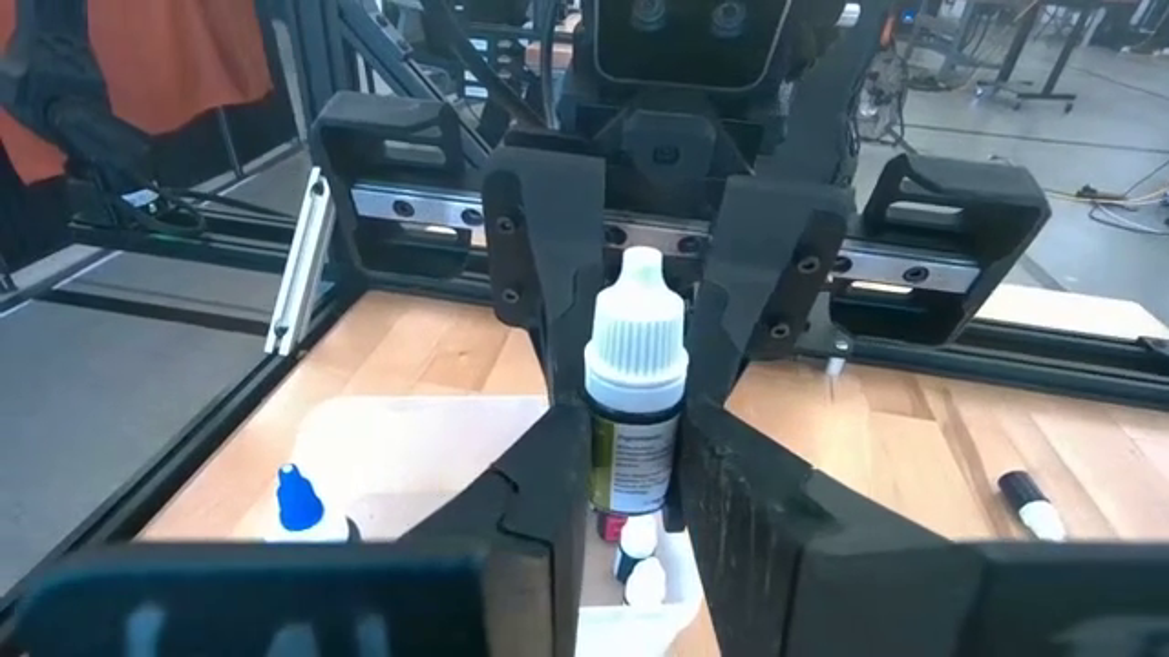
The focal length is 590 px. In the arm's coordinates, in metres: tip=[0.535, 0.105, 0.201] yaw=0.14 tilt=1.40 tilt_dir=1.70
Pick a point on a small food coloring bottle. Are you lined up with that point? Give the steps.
Small food coloring bottle: at (638, 411)
Going straight down, the gripper lands at: (639, 426)
Error right in the image ≈ -0.002 m
Error up in the image ≈ -0.008 m, ignoring height (the point only appears above the landing spot because of the viewpoint)
Image right, in the arm's axes = (cos(yaw), sin(yaw)) = (cos(0.14), sin(0.14)) = (0.990, 0.140)
Image up, in the arm's axes = (-sin(yaw), cos(yaw)) = (-0.140, 0.990)
Move = error right × image right + error up × image up = -0.002 × (0.990, 0.140) + (-0.008) × (-0.140, 0.990) = (-0.001, -0.008) m
New position = tip + move = (0.535, 0.105) + (-0.001, -0.008) = (0.534, 0.097) m
Length of the move = √((-0.001)² + (-0.008)²) = 0.008 m
Lined up (within 0.02 m)? 0.008 < 0.02, so yes
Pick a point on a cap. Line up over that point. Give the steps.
Cap: at (638, 347)
Going straight down, the gripper lands at: (639, 426)
Error right in the image ≈ -0.003 m
Error up in the image ≈ -0.007 m, ignoring height (the point only appears above the landing spot because of the viewpoint)
Image right, in the arm's axes = (cos(yaw), sin(yaw)) = (cos(0.14), sin(0.14)) = (0.990, 0.140)
Image up, in the arm's axes = (-sin(yaw), cos(yaw)) = (-0.140, 0.990)
Move = error right × image right + error up × image up = -0.003 × (0.990, 0.140) + (-0.007) × (-0.140, 0.990) = (-0.002, -0.007) m
New position = tip + move = (0.535, 0.105) + (-0.002, -0.007) = (0.533, 0.098) m
Length of the move = √((-0.002)² + (-0.007)²) = 0.007 m
Already lined up (within 0.02 m)? 0.007 < 0.02, so yes
